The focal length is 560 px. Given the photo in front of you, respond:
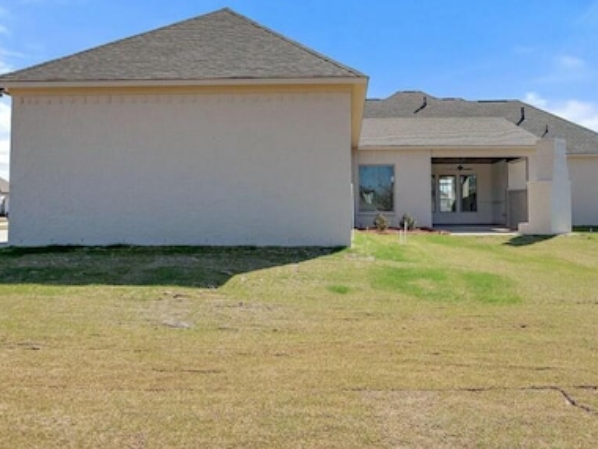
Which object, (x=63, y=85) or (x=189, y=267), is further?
(x=63, y=85)

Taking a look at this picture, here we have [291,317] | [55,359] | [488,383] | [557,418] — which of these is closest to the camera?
[557,418]

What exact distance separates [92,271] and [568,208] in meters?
15.9

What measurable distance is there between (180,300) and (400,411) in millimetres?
4793

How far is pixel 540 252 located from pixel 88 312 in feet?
38.3

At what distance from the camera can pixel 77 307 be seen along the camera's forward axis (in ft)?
25.1

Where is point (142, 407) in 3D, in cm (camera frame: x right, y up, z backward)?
(-113, -132, -423)

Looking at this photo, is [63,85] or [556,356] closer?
[556,356]

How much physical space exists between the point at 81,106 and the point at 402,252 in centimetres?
821

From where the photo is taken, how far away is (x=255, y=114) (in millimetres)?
12840

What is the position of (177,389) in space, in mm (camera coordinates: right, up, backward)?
(-960, -1299, -4594)

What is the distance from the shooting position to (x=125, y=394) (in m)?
4.50

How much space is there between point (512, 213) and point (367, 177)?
6.98m

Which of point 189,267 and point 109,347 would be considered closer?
point 109,347

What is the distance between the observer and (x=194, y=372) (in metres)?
5.05

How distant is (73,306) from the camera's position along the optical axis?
773 centimetres

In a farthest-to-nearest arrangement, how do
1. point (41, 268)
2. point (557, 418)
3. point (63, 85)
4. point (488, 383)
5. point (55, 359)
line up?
point (63, 85) → point (41, 268) → point (55, 359) → point (488, 383) → point (557, 418)

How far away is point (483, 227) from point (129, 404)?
20986mm

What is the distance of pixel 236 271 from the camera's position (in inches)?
403

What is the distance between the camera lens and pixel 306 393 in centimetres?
445

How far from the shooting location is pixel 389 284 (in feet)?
30.9

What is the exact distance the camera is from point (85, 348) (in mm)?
5835

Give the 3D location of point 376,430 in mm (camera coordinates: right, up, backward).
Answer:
(515, -1335, -3727)
